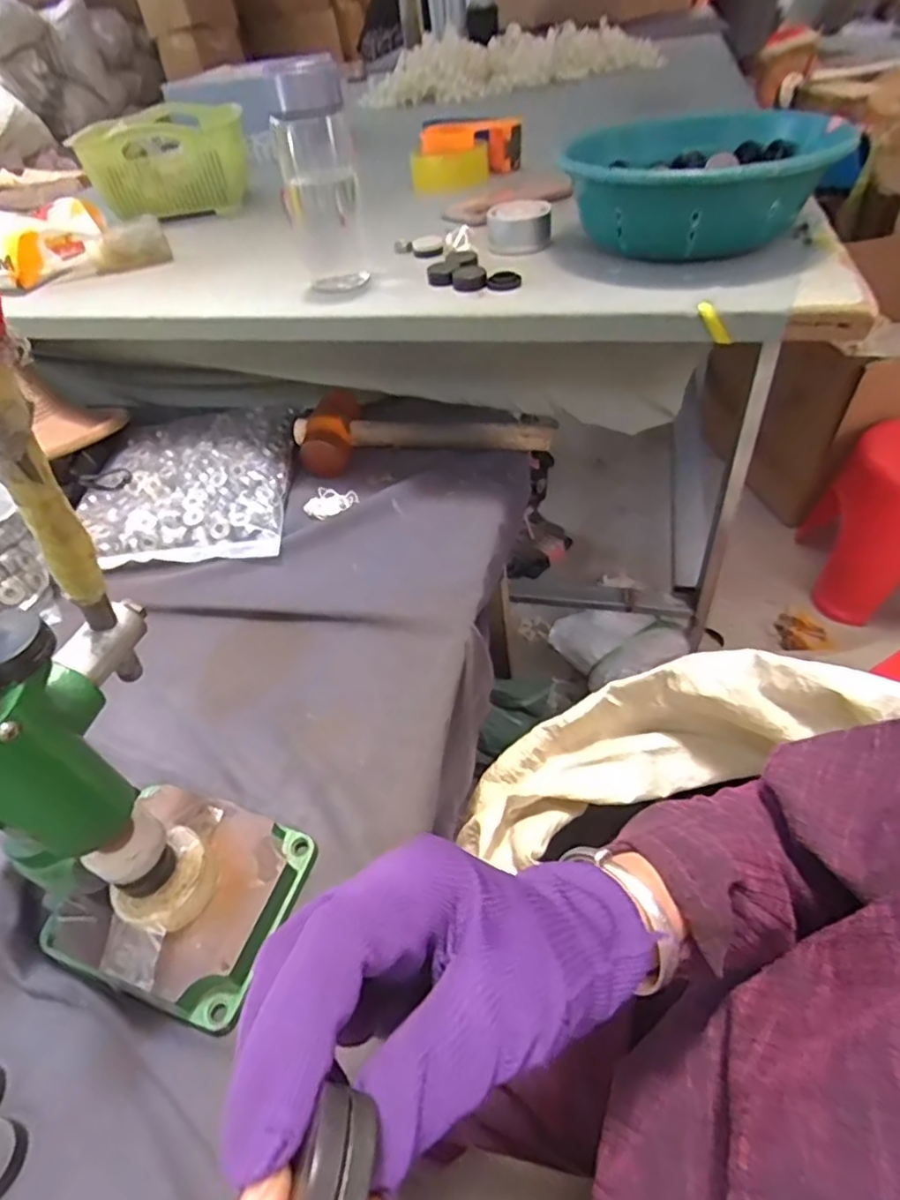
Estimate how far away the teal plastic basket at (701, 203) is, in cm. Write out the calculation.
Edge pixels: (561, 167), (860, 141)
Actual span ≈ 29.4 cm
Span in the image = √((860 - 561)² + (167 - 141)²) = 300 px
Focal length ≈ 610 px
Distance = focal length · actual span / span in the image = 610 · 29.4 / 300 = 59.8 cm
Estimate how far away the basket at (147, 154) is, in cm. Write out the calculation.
Edge pixels: (78, 161), (247, 143)
Actual span ≈ 25.1 cm
Span in the image = √((247 - 78)² + (161 - 143)²) = 170 px
Distance = focal length · actual span / span in the image = 610 · 25.1 / 170 = 90.1 cm
